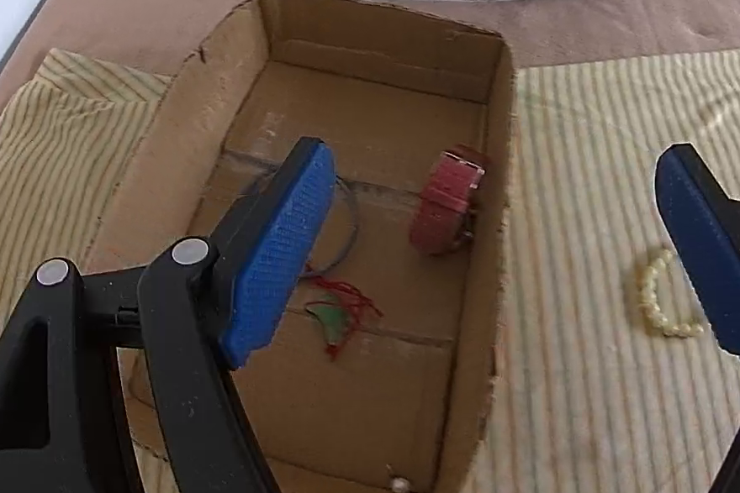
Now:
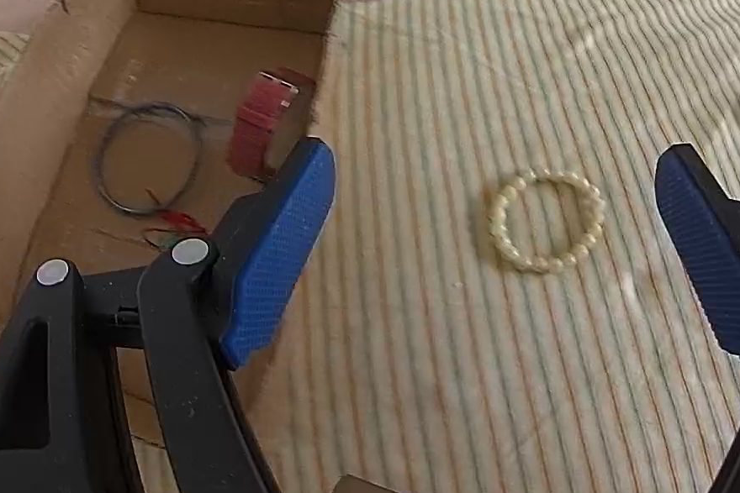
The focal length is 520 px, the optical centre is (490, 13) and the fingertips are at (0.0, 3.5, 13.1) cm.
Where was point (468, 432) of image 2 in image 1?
[616, 481]
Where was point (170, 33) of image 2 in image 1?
[309, 87]
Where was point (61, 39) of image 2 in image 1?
[197, 91]
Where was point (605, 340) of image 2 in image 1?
[732, 396]
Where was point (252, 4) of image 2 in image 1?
[406, 67]
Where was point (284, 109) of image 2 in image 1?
[473, 192]
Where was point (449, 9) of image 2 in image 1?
[592, 81]
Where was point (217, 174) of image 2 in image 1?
[378, 243]
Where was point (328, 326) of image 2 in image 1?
[493, 390]
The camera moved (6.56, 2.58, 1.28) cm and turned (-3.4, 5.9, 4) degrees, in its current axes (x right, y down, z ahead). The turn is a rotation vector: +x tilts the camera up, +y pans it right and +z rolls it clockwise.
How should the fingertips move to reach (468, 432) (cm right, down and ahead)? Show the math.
Match in image 1: (616, 481)
Lens distortion: too large to triangulate
Estimated depth ~ 16.8 cm
Right of the camera ~ -0.9 cm
Down from the camera ~ 18.0 cm
From the fingertips = (right, down, depth) - fingertips = (-0.9, 18.0, 16.8) - (0.0, 3.5, 13.1) = (-0.9, 14.5, 3.7) cm
Between the fingers? no
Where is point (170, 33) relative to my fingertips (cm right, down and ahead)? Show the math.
Match in image 1: (309, 87)
Lens distortion: too large to triangulate
Estimated depth ~ 29.6 cm
Right of the camera ~ -21.1 cm
Down from the camera ~ 1.3 cm
From the fingertips = (right, down, depth) - fingertips = (-21.1, 1.3, 29.6) - (0.0, 3.5, 13.1) = (-21.1, -2.2, 16.5) cm
Between the fingers? no
